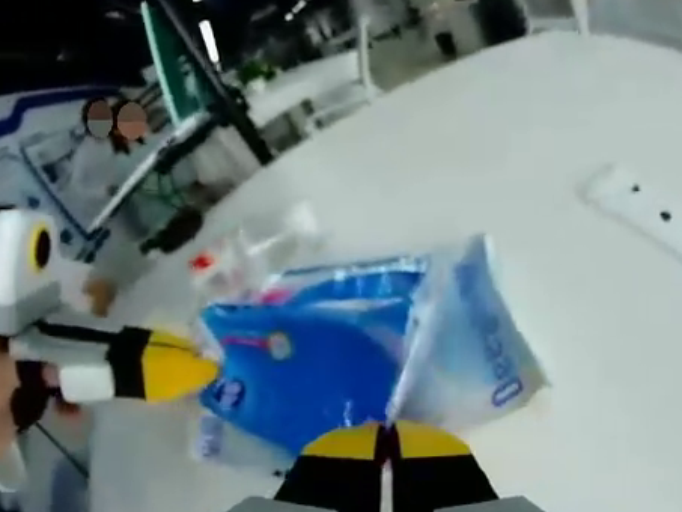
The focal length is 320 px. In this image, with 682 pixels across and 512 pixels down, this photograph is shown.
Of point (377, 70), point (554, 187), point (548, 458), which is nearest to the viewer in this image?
point (548, 458)

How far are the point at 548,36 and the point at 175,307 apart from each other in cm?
89.2

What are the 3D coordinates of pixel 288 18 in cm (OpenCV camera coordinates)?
(-81.9, -322.1, 343.1)

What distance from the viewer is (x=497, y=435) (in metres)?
0.11

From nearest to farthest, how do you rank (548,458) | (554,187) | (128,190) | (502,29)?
(548,458), (554,187), (128,190), (502,29)

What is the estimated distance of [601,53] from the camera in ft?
1.09

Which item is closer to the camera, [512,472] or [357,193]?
[512,472]

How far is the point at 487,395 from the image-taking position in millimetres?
113

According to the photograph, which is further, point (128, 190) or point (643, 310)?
point (128, 190)

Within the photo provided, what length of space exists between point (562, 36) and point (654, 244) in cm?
68.6

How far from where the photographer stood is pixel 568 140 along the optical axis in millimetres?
217

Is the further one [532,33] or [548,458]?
[532,33]

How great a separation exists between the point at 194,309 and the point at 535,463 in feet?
1.07

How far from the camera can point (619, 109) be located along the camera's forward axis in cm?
21.3

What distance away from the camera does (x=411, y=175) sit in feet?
0.94

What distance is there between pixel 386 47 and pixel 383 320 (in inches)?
176.91

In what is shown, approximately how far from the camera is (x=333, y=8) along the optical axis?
3330 millimetres

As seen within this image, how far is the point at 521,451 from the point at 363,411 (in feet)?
0.24

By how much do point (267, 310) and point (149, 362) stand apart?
0.07 metres

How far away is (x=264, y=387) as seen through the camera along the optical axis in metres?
0.16

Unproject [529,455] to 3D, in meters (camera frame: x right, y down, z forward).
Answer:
(0.076, 0.082, 0.096)

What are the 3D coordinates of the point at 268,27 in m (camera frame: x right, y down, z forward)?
(-1.078, -3.103, 3.469)

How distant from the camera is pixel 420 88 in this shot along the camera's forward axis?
480mm
